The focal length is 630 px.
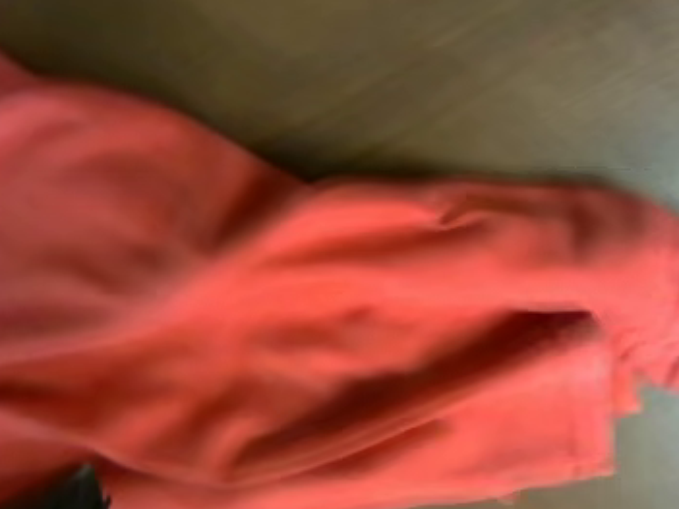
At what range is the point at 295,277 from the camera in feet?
0.833

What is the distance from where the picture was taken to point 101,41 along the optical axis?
0.798ft

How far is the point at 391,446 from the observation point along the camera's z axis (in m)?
0.270

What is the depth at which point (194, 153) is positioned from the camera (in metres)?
0.248

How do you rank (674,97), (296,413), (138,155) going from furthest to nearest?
1. (296,413)
2. (138,155)
3. (674,97)

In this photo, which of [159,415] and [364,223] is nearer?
[364,223]

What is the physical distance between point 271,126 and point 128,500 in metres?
0.179

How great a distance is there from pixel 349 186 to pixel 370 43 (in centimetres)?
5.3

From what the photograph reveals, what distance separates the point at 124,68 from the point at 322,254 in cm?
10.1

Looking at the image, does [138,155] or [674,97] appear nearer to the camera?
[674,97]

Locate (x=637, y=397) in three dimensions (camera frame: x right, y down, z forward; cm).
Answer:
(12.6, 6.1, 25.4)

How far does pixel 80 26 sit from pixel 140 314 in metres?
0.113

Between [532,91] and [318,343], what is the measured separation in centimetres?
13.1

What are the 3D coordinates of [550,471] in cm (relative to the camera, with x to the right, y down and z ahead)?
(9.3, 9.5, 26.6)

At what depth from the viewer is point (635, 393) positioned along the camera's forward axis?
25.3cm

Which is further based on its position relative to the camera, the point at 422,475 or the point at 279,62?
the point at 422,475

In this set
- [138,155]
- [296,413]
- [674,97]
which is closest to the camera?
[674,97]

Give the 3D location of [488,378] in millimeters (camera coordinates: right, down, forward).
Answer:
(62, 52, 256)

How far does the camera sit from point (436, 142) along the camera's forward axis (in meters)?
0.237

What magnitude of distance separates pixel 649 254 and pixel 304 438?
0.531 ft

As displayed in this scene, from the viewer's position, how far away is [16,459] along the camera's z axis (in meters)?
0.292

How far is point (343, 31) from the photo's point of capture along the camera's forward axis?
23.2 cm

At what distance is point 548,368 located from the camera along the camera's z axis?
0.825ft
